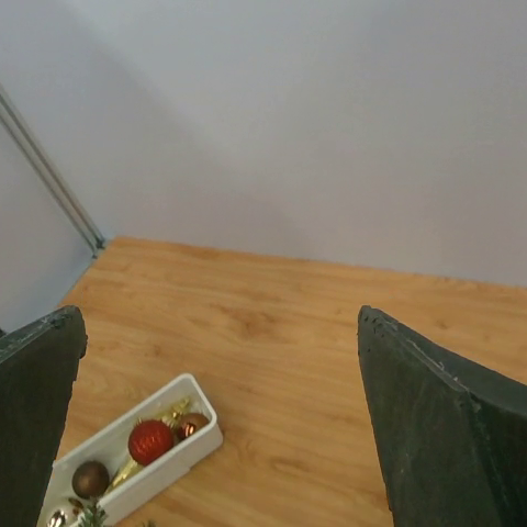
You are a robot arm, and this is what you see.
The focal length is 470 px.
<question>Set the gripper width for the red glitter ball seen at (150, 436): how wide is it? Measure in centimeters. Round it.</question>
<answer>5cm</answer>
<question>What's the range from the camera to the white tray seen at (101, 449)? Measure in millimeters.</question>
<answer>638mm</answer>
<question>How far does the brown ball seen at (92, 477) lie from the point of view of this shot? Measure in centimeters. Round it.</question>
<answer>61cm</answer>
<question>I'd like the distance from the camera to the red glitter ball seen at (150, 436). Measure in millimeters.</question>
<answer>588mm</answer>
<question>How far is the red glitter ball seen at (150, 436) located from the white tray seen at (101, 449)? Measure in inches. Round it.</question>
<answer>4in</answer>
